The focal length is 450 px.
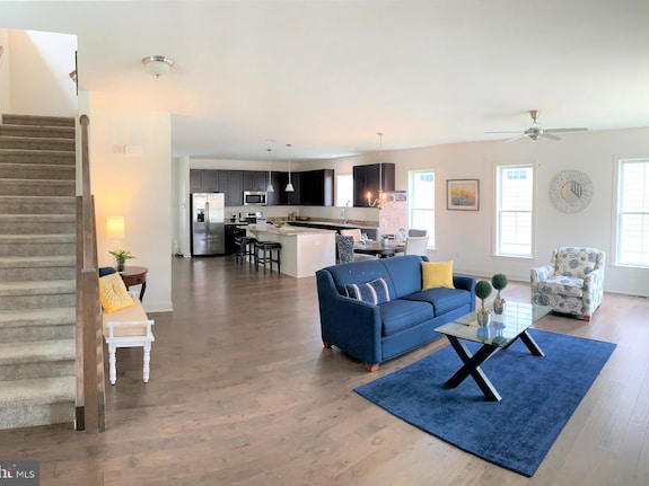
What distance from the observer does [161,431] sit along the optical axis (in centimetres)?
290

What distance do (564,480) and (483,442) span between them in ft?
1.56

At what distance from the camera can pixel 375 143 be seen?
8.61m

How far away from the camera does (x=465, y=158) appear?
8.61 metres

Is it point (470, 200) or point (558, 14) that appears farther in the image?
point (470, 200)

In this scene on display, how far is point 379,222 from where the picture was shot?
10360mm

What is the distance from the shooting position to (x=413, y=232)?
861 cm

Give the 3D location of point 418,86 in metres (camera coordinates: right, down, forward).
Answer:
(0.91, -1.53, 4.35)

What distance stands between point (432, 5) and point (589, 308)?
15.0ft

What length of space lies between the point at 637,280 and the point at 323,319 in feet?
17.5

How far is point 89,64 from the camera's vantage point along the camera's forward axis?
368cm

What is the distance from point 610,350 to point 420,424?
269cm

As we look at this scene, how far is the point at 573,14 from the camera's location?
272cm

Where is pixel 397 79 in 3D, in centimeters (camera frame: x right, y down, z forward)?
(68, -151, 411)

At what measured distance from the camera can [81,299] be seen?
2.99 m

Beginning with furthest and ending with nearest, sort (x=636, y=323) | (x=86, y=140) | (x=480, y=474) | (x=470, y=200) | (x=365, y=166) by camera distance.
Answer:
(x=365, y=166)
(x=470, y=200)
(x=636, y=323)
(x=86, y=140)
(x=480, y=474)

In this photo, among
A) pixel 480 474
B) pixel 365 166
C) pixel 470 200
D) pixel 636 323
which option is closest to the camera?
pixel 480 474

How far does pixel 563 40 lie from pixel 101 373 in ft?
12.8

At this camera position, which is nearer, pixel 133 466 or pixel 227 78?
pixel 133 466

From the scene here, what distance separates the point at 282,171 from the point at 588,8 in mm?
10907

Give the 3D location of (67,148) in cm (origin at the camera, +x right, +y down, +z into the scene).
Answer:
(-309, -114, 534)

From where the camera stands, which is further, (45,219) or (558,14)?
(45,219)

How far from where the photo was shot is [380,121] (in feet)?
20.4
